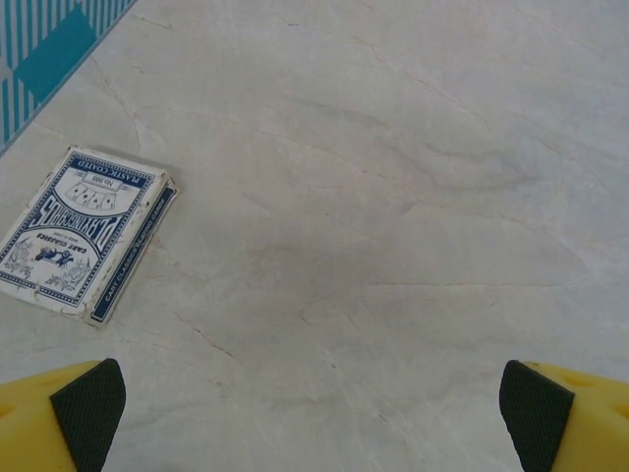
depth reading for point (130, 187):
0.216 meters
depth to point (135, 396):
0.186 meters
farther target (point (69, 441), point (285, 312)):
point (285, 312)
